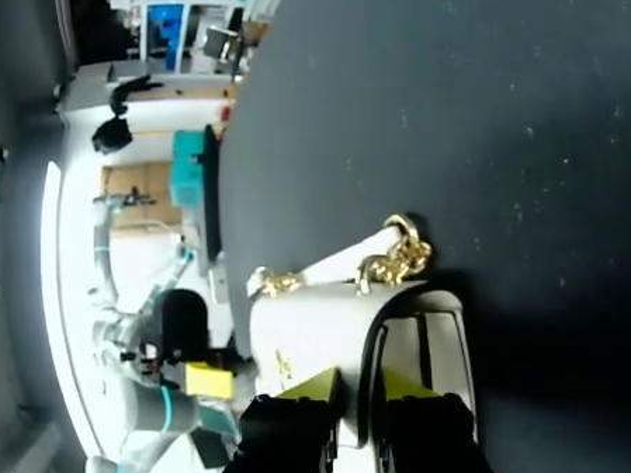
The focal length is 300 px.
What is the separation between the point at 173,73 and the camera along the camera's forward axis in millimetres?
2773

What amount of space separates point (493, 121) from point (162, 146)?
11.233 ft

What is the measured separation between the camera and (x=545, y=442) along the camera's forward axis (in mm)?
64

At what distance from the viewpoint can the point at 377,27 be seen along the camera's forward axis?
0.482ft

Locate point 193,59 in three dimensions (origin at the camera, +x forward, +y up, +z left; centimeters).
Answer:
(273.2, 198.5, 143.7)

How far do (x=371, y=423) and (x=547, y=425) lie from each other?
6.6 centimetres

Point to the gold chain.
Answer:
[391,260]

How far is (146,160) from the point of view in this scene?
9.596 ft

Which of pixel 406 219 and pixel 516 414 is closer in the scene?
pixel 516 414

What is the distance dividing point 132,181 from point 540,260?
3460 millimetres

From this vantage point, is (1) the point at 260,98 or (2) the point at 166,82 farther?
(2) the point at 166,82

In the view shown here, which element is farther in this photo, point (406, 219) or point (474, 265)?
point (406, 219)

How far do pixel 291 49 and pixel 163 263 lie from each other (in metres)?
2.885

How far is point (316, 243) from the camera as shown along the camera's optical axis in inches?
8.95

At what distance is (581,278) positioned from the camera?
0.205 ft

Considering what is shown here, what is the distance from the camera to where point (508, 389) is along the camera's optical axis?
0.277 ft

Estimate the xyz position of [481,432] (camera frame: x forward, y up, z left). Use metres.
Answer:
(0.093, -0.085, -0.069)

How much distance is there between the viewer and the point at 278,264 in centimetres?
31.4
